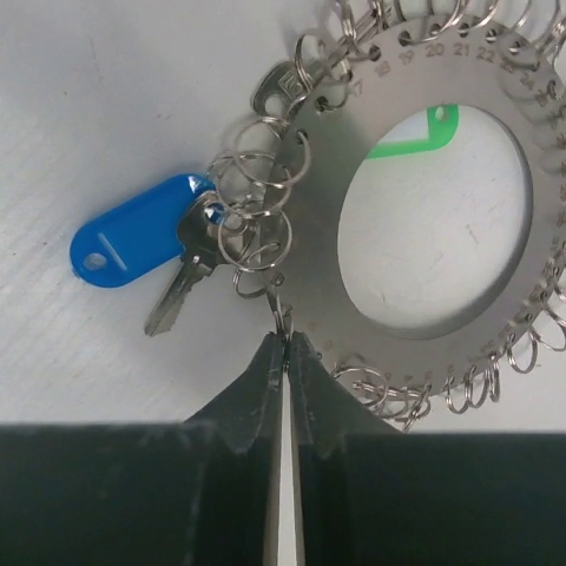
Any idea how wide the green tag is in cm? About 1.1 centimeters across.
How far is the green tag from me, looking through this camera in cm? That's 15.9 centimeters.
